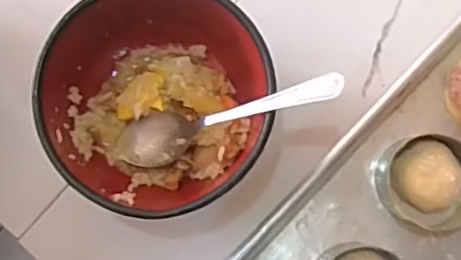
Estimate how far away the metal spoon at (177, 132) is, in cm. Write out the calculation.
Edges: (119, 161), (340, 73)
Real span across the view ~ 14.8 cm
Apparent span = sqrt((340 - 119)**2 + (161 - 73)**2) = 238 px
Focal length ~ 610 px
Depth = focal length * real span / apparent span = 610 * 14.8 / 238 = 37.9 cm
